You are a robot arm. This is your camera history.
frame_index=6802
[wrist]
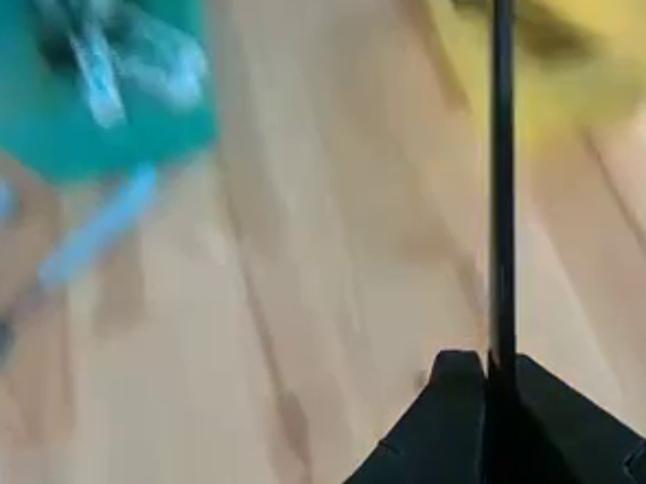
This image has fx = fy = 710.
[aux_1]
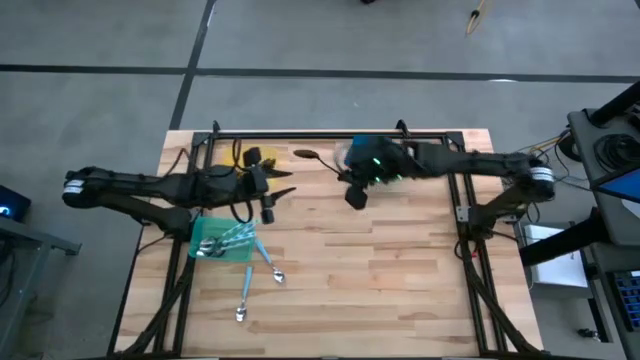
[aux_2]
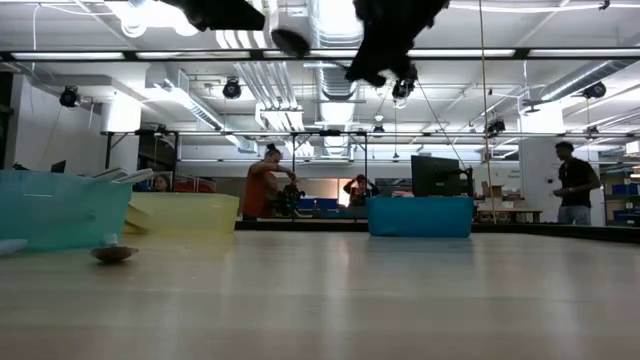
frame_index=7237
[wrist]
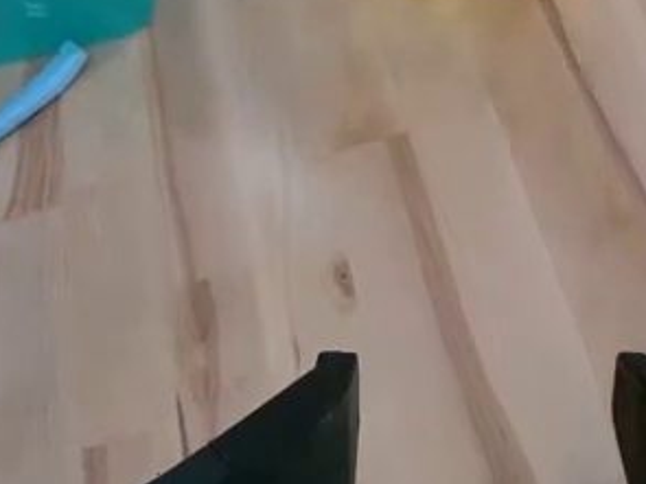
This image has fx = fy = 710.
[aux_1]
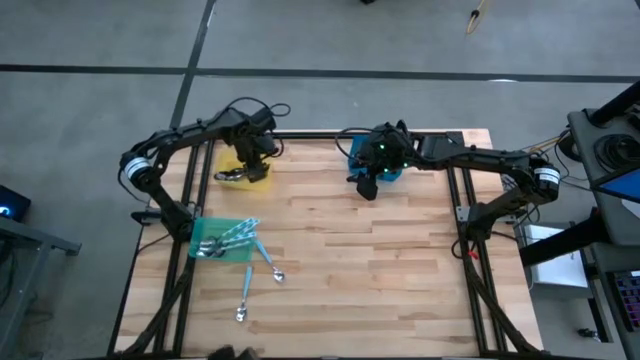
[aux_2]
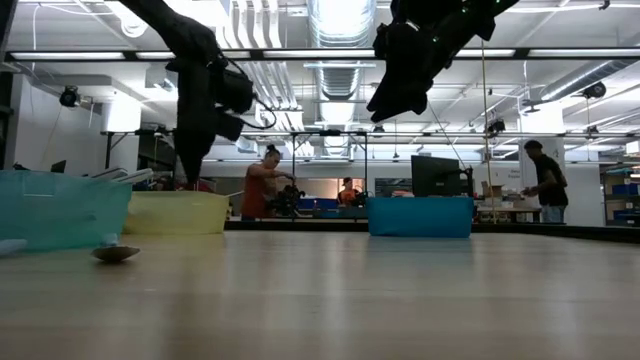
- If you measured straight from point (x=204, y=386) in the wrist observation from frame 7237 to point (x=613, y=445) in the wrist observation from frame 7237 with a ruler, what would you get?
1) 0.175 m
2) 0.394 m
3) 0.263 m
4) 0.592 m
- 1) 0.175 m
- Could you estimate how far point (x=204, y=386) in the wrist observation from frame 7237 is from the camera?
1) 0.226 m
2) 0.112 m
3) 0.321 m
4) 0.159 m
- 3) 0.321 m
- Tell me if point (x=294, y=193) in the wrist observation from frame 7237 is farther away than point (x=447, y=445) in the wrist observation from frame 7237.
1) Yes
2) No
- 1) Yes
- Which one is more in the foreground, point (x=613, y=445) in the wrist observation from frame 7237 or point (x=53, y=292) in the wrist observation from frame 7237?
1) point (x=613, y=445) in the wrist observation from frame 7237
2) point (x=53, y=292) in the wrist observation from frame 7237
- 1) point (x=613, y=445) in the wrist observation from frame 7237
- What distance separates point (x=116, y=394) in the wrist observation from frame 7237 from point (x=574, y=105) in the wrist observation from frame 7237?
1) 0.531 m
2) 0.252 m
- 2) 0.252 m
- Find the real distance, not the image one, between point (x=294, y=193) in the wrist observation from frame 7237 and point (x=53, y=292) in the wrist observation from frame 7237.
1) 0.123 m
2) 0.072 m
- 1) 0.123 m
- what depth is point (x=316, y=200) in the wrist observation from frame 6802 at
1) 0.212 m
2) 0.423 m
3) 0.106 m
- 2) 0.423 m
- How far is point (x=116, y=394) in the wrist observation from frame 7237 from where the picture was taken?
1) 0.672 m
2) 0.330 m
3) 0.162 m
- 2) 0.330 m
